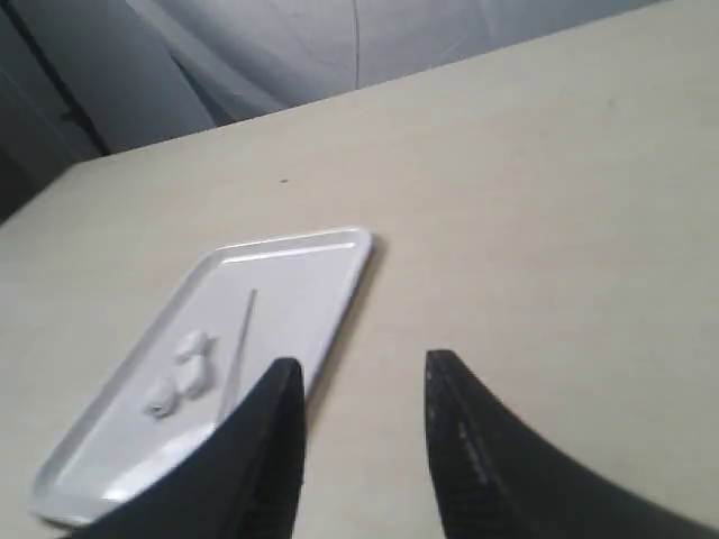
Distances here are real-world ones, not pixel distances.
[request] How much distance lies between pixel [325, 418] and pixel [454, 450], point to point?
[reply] 25.8 centimeters
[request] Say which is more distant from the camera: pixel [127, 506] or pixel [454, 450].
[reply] pixel [454, 450]
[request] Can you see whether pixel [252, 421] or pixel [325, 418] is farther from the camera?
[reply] pixel [325, 418]
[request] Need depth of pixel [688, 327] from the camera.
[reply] 28.3 centimeters
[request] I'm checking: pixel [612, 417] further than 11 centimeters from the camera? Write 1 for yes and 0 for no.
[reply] 1
